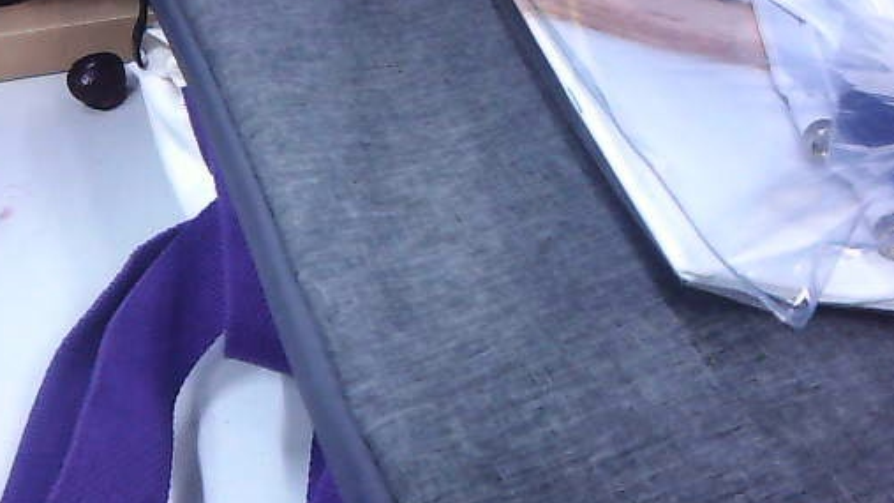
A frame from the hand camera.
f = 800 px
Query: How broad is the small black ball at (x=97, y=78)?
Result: 3.0 centimeters
